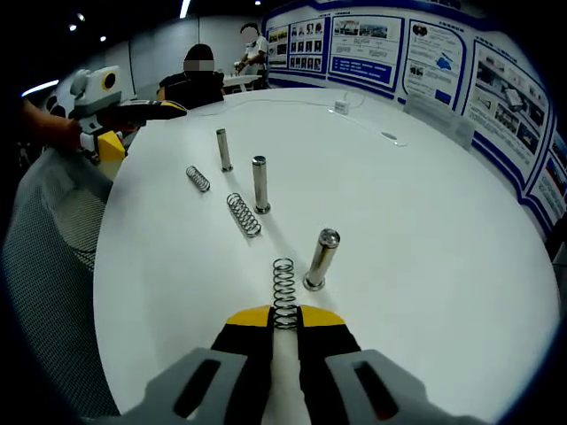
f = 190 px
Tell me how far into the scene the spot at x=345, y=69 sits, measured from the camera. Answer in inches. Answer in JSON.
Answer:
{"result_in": 74.1}
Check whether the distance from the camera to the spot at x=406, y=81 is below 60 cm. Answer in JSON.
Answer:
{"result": false}
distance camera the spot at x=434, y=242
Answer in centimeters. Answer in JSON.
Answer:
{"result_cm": 16.4}
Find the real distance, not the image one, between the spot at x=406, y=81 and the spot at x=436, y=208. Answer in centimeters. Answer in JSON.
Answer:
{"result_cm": 217.8}
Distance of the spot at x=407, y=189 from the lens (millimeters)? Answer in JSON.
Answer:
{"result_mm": 229}
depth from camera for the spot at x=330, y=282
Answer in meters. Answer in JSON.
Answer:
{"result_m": 0.138}
